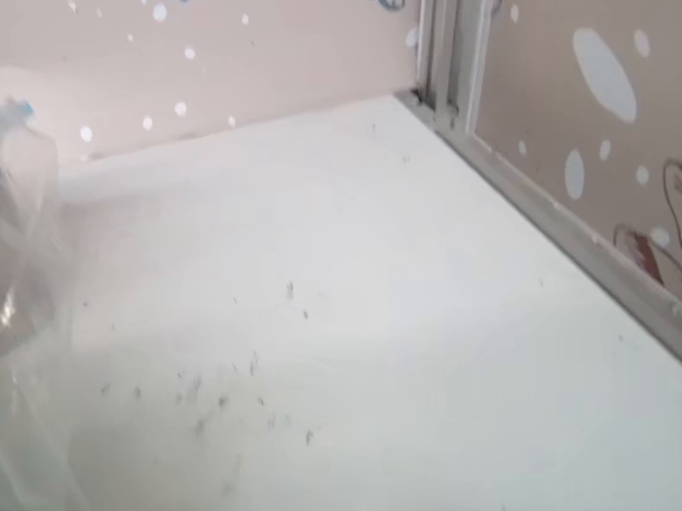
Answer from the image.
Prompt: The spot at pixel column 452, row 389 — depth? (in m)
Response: The range from the camera to the spot at pixel column 452, row 389 is 0.26 m.

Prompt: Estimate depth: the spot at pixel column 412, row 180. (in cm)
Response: The spot at pixel column 412, row 180 sits 39 cm from the camera.

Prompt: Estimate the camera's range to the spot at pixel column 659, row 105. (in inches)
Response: The spot at pixel column 659, row 105 appears at a camera distance of 14 in.

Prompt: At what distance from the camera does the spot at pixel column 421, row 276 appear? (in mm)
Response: Looking through the camera, the spot at pixel column 421, row 276 is about 314 mm away.

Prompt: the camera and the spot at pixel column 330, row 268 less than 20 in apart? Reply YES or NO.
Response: YES

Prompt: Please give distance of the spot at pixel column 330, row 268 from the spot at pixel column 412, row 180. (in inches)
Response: The real-world distance between the spot at pixel column 330, row 268 and the spot at pixel column 412, row 180 is approximately 4 in.

